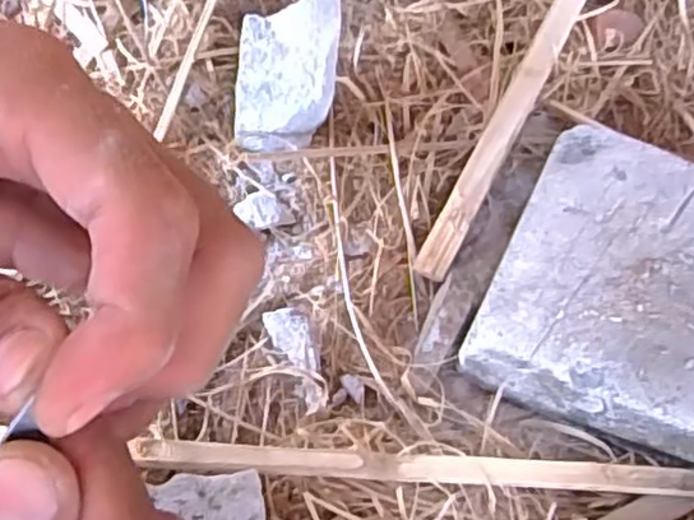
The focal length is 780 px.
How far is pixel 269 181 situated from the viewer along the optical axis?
0.633 metres

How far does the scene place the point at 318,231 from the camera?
2.045 ft

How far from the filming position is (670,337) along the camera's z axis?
0.513 metres

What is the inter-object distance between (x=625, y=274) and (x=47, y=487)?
0.472 m

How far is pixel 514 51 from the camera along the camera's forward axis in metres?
0.698

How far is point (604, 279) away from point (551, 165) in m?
0.098

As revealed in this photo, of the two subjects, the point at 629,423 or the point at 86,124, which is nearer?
the point at 86,124

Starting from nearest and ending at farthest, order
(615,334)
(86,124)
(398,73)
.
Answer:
1. (86,124)
2. (615,334)
3. (398,73)

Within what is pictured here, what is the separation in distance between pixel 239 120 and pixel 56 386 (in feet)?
1.668

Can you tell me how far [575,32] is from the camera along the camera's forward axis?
0.698 m

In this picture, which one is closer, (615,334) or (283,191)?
(615,334)

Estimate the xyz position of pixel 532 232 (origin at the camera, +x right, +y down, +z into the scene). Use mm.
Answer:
(130, -18, 548)

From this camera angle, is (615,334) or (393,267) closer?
(615,334)

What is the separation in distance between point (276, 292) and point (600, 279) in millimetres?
240

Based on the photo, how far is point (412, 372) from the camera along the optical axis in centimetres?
54.9

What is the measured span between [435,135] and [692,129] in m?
0.236

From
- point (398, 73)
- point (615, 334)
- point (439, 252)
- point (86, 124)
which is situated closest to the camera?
point (86, 124)

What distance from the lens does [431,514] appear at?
0.517 meters

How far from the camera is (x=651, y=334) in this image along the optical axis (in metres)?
0.514

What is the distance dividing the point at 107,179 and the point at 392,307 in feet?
1.573

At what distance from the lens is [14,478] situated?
13.1 centimetres

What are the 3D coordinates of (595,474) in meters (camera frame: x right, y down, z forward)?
(0.171, 0.148, 0.520)

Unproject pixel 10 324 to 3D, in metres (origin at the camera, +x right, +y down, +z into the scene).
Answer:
(-0.062, 0.012, 0.143)
